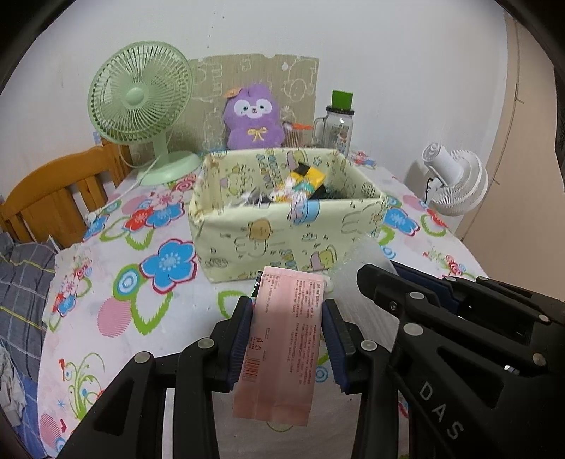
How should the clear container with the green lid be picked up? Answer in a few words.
Firmly by its body or handle

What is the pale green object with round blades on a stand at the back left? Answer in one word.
Fan

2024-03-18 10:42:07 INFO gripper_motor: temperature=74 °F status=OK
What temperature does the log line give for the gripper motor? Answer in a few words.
74 °F

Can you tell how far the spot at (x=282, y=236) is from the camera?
Approx. 19.8 centimetres.

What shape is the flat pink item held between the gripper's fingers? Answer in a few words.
A long rectangle

